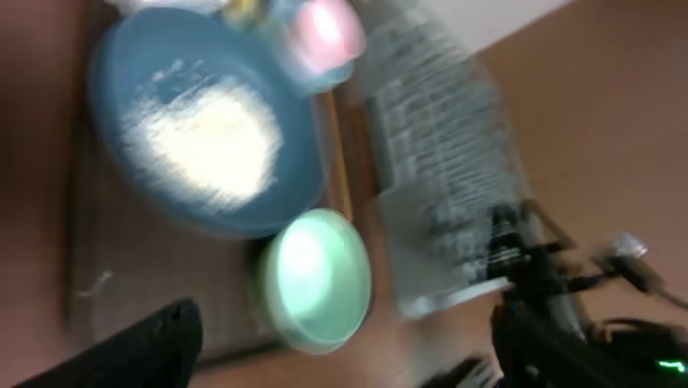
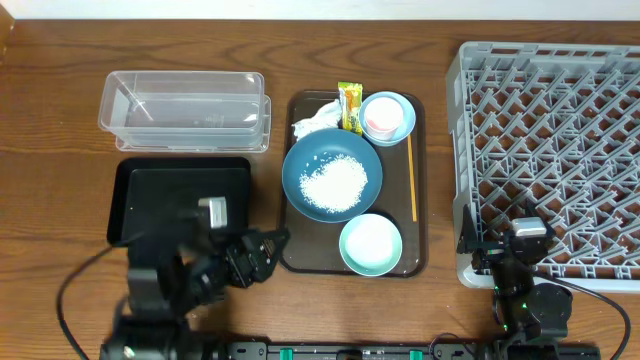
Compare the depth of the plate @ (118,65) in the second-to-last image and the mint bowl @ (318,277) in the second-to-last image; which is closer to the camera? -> plate
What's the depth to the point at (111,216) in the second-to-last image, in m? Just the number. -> 0.239
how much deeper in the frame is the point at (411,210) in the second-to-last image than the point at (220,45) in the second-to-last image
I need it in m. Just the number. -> 0.136
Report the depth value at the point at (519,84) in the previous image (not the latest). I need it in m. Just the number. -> 0.955
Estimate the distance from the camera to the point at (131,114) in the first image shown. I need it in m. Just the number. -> 0.263
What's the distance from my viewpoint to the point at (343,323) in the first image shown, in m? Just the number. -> 0.334
